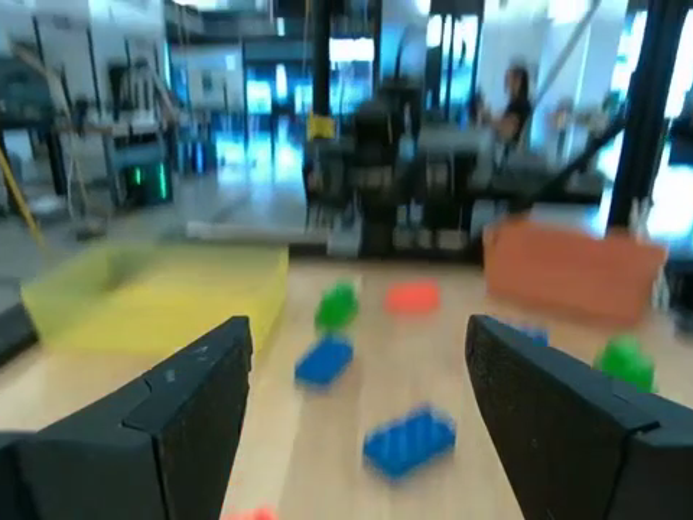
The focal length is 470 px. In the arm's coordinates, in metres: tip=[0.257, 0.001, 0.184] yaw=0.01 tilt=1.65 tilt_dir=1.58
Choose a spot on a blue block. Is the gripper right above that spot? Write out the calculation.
Blue block: pixel (415, 439)
Where the gripper would land: below the image
Gap right in the image ≈ 0.058 m
Gap up in the image ≈ 0.186 m
Image right, in the arm's axes = (cos(yaw), sin(yaw)) = (cos(0.01), sin(0.01)) = (1.000, 0.010)
Image up, in the arm's axes = (-sin(yaw), cos(yaw)) = (-0.010, 1.000)
Move = gap right · image right + gap up · image up = 0.058 · (1.000, 0.010) + 0.186 · (-0.010, 1.000) = (0.056, 0.187) m
New position = tip + move = (0.257, 0.001) + (0.056, 0.187) = (0.313, 0.188) m
Distance to move = √(0.056² + 0.187²) = 0.195 m
Lined up (within 0.02 m)? 0.195 ≥ 0.02, so no
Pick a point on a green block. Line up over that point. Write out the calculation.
Green block: pixel (622, 360)
Where the gripper would land: below the image
Gap right in the image ≈ 0.255 m
Gap up in the image ≈ 0.268 m
Image right, in the arm's axes = (cos(yaw), sin(yaw)) = (cos(0.01), sin(0.01)) = (1.000, 0.010)
Image up, in the arm's axes = (-sin(yaw), cos(yaw)) = (-0.010, 1.000)
Move = gap right · image right + gap up · image up = 0.255 · (1.000, 0.010) + 0.268 · (-0.010, 1.000) = (0.252, 0.271) m
New position = tip + move = (0.257, 0.001) + (0.252, 0.271) = (0.509, 0.272) m
Distance to move = √(0.252² + 0.271²) = 0.370 m
Lined up before the move (within 0.02 m)? 0.370 ≥ 0.02, so no
